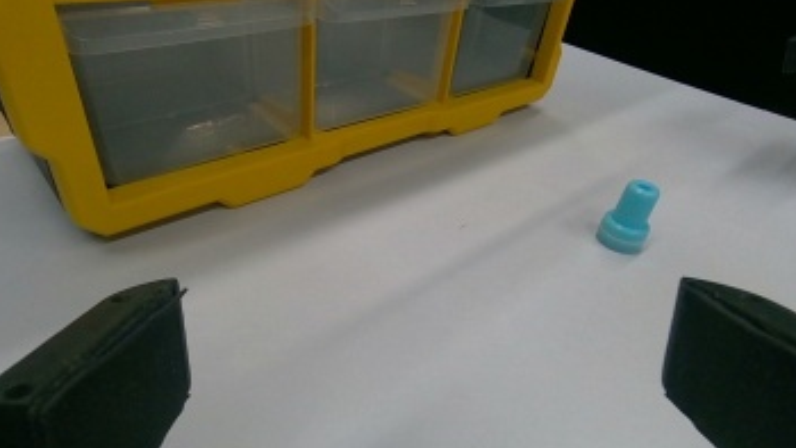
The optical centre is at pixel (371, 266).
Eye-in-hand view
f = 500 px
What are the camera-frame x, y, z coordinates of the blue plug, in meters? The axes are x right, y down, z forward.
Answer: (0.143, -0.021, 0.278)
